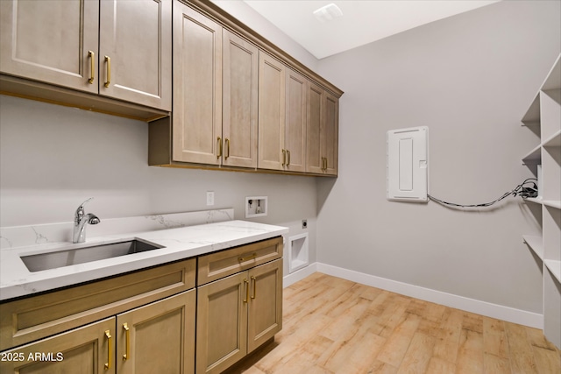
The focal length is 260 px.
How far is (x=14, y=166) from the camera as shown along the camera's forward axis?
1300 mm

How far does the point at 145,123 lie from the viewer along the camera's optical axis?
1787 mm

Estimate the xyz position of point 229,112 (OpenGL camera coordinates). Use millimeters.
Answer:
(-376, 546, -1903)

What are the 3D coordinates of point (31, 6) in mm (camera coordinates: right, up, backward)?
(-1048, 762, -1096)

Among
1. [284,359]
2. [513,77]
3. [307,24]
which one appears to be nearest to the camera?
[284,359]

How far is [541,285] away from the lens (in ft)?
7.32

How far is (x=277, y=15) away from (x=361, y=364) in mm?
3183

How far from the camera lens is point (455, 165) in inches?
102

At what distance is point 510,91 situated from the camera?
7.73 feet

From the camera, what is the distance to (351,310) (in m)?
2.51

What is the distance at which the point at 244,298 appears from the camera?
166 cm

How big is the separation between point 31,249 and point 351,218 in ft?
9.57

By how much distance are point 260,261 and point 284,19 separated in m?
2.49

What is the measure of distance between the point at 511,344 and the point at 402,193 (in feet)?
4.94

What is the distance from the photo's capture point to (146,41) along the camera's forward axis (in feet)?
4.75

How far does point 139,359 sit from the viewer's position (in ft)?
3.81

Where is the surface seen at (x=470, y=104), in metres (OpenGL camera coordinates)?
(1.85, 0.80, -2.53)

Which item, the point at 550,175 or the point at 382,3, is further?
the point at 382,3

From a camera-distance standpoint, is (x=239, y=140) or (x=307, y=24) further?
(x=307, y=24)

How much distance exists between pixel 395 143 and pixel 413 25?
1.27 m

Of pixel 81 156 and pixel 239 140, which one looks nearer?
pixel 81 156

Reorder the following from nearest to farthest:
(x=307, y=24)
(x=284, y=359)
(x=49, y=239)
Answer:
(x=49, y=239) → (x=284, y=359) → (x=307, y=24)

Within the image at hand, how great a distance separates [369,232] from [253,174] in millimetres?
1590
